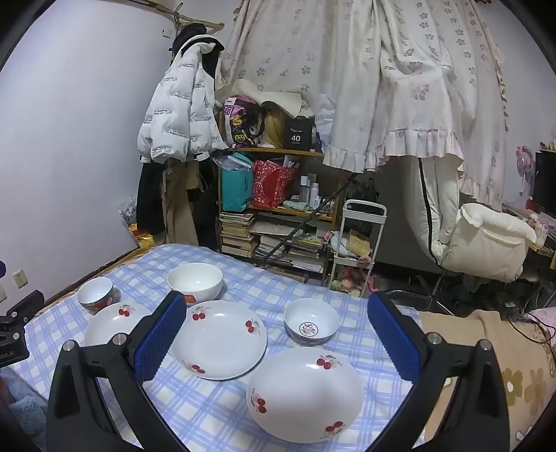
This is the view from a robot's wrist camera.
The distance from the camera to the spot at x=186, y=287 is 49.0 cm.
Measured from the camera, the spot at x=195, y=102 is 90.3 cm away.
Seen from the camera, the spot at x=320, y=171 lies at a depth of 123.4 cm.
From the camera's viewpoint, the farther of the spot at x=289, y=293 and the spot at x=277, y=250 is the spot at x=277, y=250.
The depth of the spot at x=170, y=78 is 78.0 cm.
